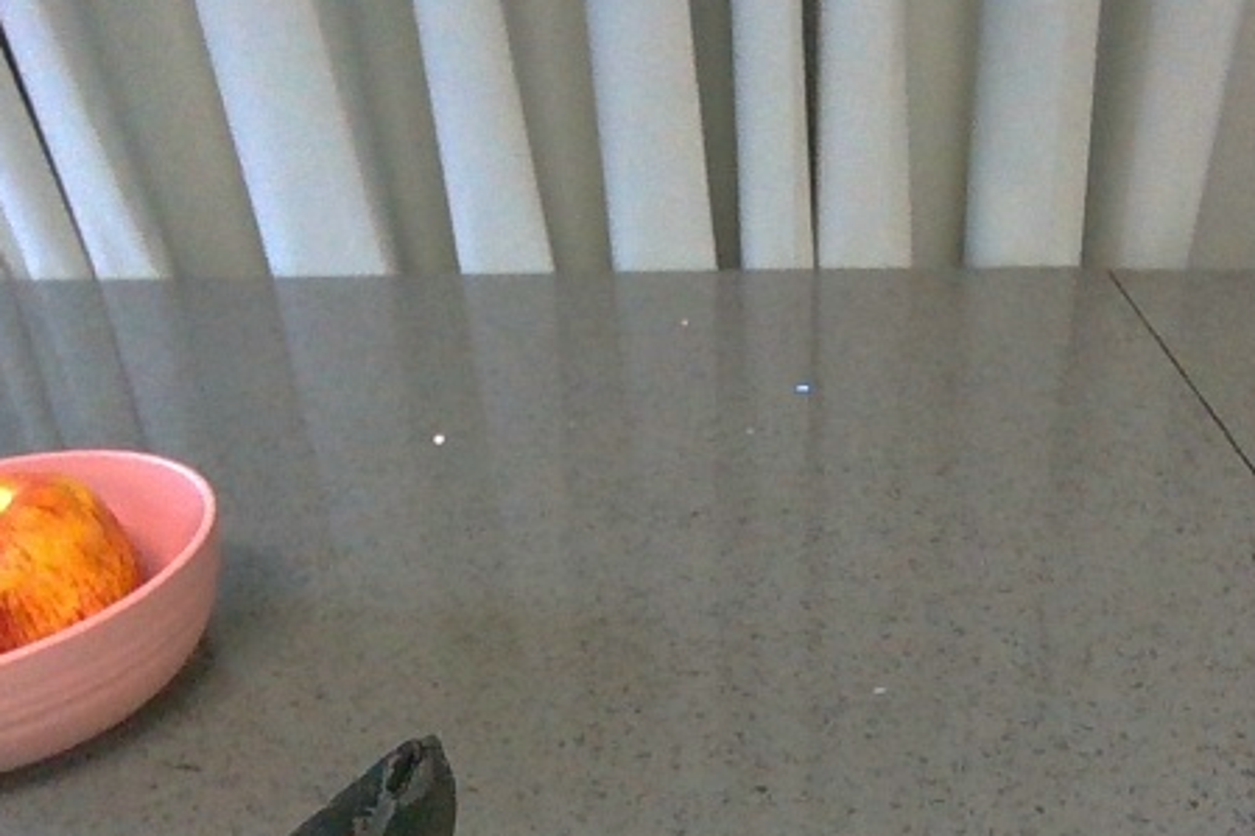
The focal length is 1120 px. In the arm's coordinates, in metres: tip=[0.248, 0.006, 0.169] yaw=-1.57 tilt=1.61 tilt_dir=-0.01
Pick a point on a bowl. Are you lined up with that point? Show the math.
Bowl: pixel (65, 669)
Spot straight below the gripper: below the picture
Gap right in the picture ≈ -0.209 m
Gap up in the picture ≈ 0.172 m
Picture right, in the arm's axes = (cos(yaw), sin(yaw)) = (cos(-1.57), sin(-1.57)) = (0.001, -1.000)
Picture up, in the arm's axes = (-sin(yaw), cos(yaw)) = (1.000, 0.001)
Move = gap right × picture right + gap up × picture up = -0.209 × (0.001, -1.000) + 0.172 × (1.000, 0.001) = (0.172, 0.209) m
Goal = tip + move = (0.248, 0.006) + (0.172, 0.209) = (0.420, 0.215) m
Distance to move = √(0.172² + 0.209²) = 0.271 m
Lined up (within 0.02 m)? 0.271 ≥ 0.02, so no
